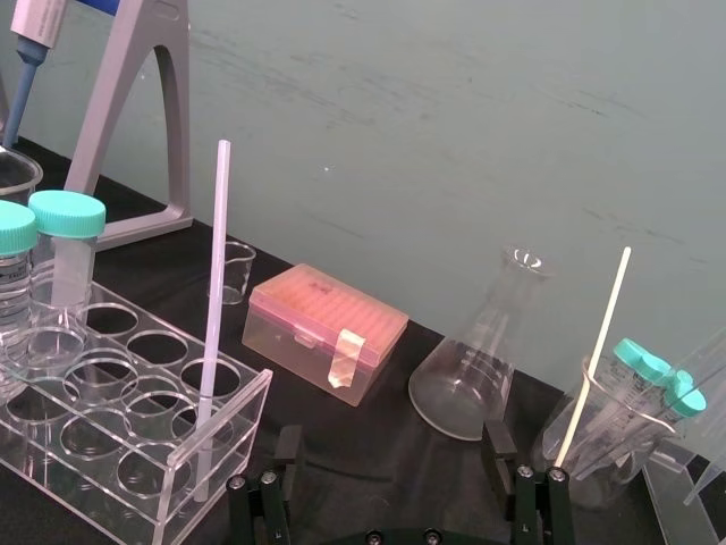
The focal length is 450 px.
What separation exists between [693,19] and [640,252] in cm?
29.5

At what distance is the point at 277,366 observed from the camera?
0.36 m

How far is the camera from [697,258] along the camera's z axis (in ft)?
2.03

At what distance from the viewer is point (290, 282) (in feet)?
1.26

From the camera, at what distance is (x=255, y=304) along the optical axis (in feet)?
1.16

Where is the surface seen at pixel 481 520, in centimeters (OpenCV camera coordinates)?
(7.6, 16.0, 29.5)

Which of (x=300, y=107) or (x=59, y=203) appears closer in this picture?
(x=59, y=203)

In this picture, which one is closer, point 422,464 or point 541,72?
point 422,464

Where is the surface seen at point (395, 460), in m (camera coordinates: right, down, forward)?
(0.020, 0.128, 0.316)

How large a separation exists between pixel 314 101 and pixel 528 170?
0.35m

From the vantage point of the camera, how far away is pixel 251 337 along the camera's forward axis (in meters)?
0.37

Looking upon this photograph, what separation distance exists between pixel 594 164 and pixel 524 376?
0.34m

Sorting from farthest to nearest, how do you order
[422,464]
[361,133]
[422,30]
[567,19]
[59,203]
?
[361,133] → [422,30] → [567,19] → [422,464] → [59,203]

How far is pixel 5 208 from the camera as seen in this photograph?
20.6cm

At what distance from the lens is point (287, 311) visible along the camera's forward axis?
0.35 meters

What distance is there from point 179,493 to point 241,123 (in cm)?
70.3

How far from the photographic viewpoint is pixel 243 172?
32.06 inches

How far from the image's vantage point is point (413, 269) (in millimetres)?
762

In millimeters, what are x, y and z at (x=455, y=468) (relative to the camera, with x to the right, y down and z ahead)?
(65, 139, 327)

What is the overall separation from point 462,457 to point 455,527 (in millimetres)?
62

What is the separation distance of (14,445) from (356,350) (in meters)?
0.20

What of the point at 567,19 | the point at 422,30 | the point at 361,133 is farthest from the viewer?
the point at 361,133
